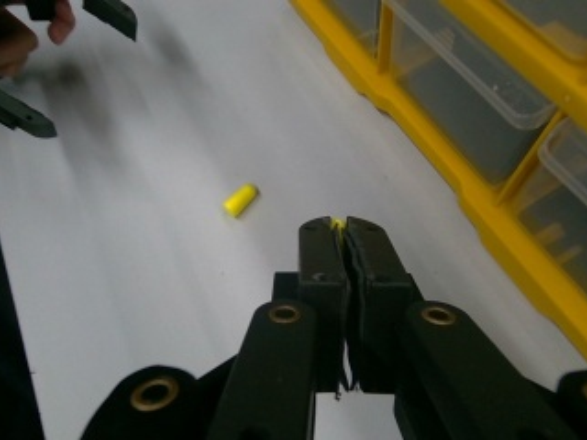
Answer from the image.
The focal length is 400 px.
**what is distance of the loose yellow earplug near (241, 198) to the camera
Options: 12.6cm | 26.8cm**
26.8cm

**Judging from the image, how far is the point at (200, 143) from the loose yellow earplug near (241, 198)?
Options: 13.2cm | 3.5cm | 1.8cm | 6.8cm**
6.8cm

**Report the depth value at the point at (239, 175).
Options: 28.9cm | 6.5cm | 13.7cm | 3.1cm**
28.9cm

**please estimate depth for the point at (441, 323)
Options: 11.5cm | 6.6cm**
6.6cm

**Work out how far the point at (92, 134) is from the camera's viewpoint.
Options: 32.5cm | 68.8cm**
32.5cm

**What's the depth of the point at (200, 143) in this frame?
Options: 12.2cm | 19.3cm | 30.5cm**
30.5cm

**Depth to the point at (329, 127), please.
Options: 29.5cm | 49.7cm**
29.5cm

